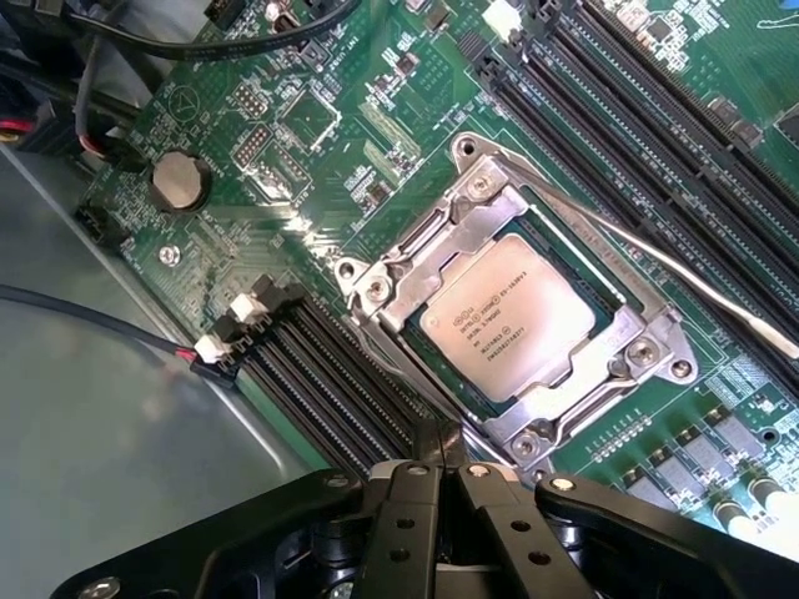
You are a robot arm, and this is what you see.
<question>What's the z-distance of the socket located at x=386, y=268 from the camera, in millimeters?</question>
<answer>160 mm</answer>
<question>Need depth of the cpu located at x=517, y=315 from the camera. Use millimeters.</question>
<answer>150 mm</answer>
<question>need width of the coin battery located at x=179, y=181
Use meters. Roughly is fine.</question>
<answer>0.02 m</answer>
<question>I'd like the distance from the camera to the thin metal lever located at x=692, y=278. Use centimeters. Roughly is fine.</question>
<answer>12 cm</answer>
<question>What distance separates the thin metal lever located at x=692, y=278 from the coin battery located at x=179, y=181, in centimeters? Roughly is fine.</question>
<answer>16 cm</answer>
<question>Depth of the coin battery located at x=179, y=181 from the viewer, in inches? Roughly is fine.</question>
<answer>7 in</answer>
